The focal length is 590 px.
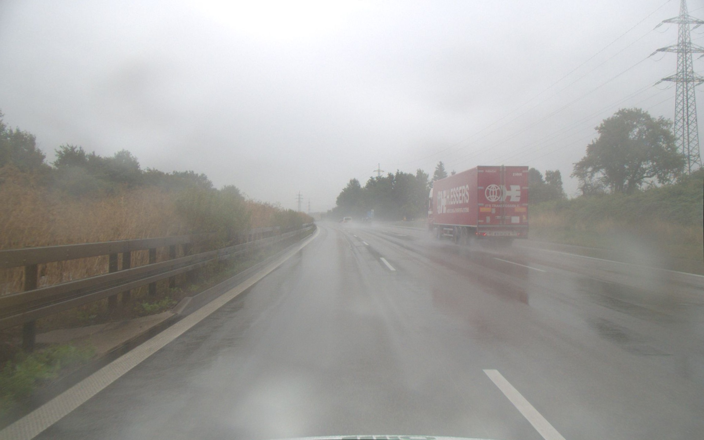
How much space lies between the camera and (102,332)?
8.52 metres

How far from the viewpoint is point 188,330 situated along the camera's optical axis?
8.20m

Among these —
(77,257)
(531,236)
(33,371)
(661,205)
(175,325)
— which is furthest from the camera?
(661,205)

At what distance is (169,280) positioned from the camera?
1299 centimetres

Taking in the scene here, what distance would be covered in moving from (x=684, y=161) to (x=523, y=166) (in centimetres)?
5306

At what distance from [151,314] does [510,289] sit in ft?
71.7

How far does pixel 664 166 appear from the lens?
236 ft

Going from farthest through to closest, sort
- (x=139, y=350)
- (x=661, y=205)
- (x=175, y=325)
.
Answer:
(x=661, y=205) > (x=175, y=325) > (x=139, y=350)

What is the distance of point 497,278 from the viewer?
28.6 meters

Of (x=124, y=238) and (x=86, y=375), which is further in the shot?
(x=124, y=238)

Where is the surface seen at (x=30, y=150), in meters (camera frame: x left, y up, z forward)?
(34.09, 6.56, 61.75)

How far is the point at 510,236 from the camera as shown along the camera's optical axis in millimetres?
28581

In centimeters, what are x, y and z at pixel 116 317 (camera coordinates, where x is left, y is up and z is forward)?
(368, -147, 903)

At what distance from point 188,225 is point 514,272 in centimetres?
1896

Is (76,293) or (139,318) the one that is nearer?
(76,293)

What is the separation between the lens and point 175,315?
9.51 meters

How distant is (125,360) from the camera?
21.2ft

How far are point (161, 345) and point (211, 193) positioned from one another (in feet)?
24.5

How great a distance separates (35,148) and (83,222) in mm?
60574

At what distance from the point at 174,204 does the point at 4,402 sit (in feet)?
30.2

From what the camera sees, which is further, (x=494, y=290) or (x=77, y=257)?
(x=494, y=290)

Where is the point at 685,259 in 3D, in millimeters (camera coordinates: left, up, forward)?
(-13378, -1668, 24201)

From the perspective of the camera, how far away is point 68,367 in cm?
606
